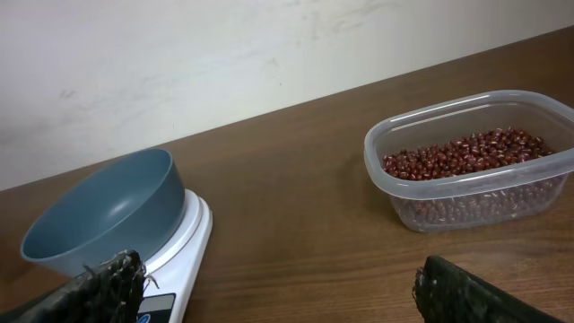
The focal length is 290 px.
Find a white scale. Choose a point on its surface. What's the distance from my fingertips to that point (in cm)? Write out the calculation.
Where the fingertips would meet: pixel (283, 267), depth ≈ 9.5 cm
White scale: pixel (172, 265), depth ≈ 30.7 cm
Ahead = object depth - fingertip depth = 30.7 - 9.5 = 21.2 cm
Right of the fingertips ≈ -11.8 cm
Down from the fingertips ≈ 7.5 cm
Straight-line distance = √(ahead² + right² + down²) = √(21.2² + (-11.8)² + 7.5²) = 25.4 cm
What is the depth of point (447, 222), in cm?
24.9
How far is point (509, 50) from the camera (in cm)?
50.3
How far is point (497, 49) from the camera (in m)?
0.518
